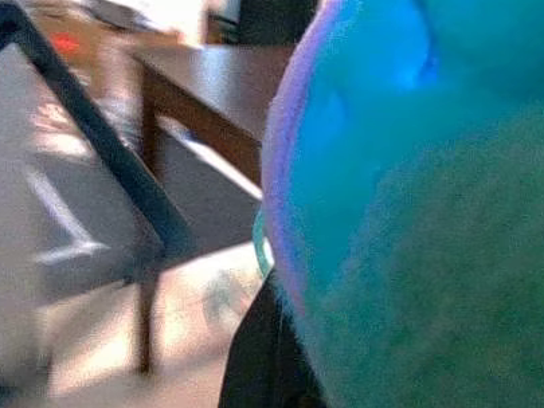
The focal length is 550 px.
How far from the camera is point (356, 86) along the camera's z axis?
6.2cm

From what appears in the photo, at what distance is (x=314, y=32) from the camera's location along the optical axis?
2.79 inches

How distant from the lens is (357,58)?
2.43 inches

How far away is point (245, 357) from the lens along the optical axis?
7.6 cm

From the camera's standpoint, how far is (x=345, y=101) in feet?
0.20
